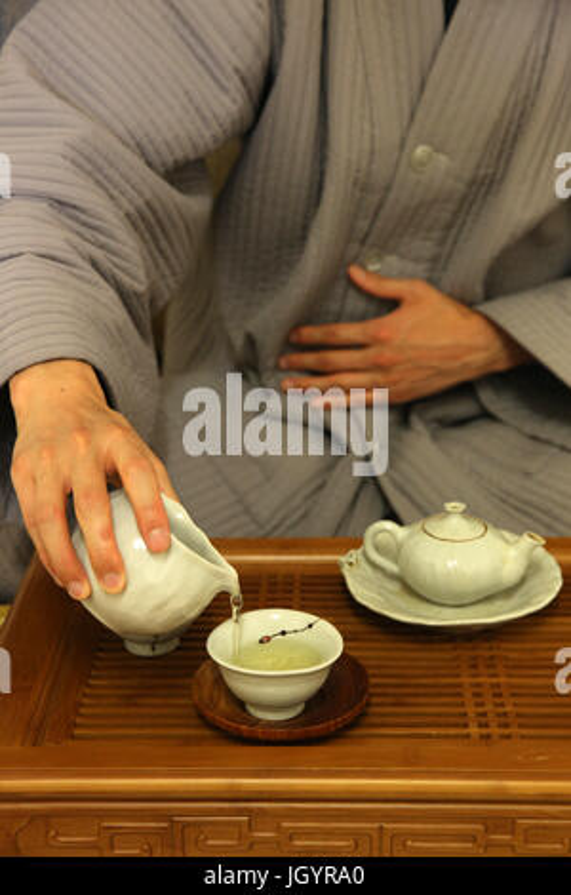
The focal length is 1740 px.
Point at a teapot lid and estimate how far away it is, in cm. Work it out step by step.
Pixel: (453, 524)
Opposite edges: (423, 522), (486, 526)
Span in pixels = sqrt((486 - 423)**2 + (526 - 522)**2) = 63 px
Real span ~ 4.7 cm
Distance from the camera = focal length * real span / span in pixels = 1740 * 4.7 / 63 = 129.8 cm
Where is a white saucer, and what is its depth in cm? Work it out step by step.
Pixel: (452, 616)
Opposite edges: (351, 593), (554, 596)
Span in pixels = sqrt((554 - 351)**2 + (596 - 593)**2) = 203 px
Real span ~ 15.2 cm
Distance from the camera = focal length * real span / span in pixels = 1740 * 15.2 / 203 = 130.3 cm
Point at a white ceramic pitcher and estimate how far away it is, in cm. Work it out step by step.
Pixel: (157, 579)
Opposite edges: (130, 650), (185, 511)
Span in pixels = sqrt((185 - 130)**2 + (650 - 511)**2) = 149 px
Real span ~ 10.1 cm
Distance from the camera = focal length * real span / span in pixels = 1740 * 10.1 / 149 = 117.9 cm
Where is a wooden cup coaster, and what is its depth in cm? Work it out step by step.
Pixel: (305, 724)
Opposite edges: (198, 709), (366, 701)
Span in pixels = sqrt((366 - 198)**2 + (709 - 701)**2) = 168 px
Real span ~ 11.2 cm
Distance from the camera = focal length * real span / span in pixels = 1740 * 11.2 / 168 = 116.0 cm
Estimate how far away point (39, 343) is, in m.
1.29
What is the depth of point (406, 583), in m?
1.32
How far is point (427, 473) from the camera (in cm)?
162.8
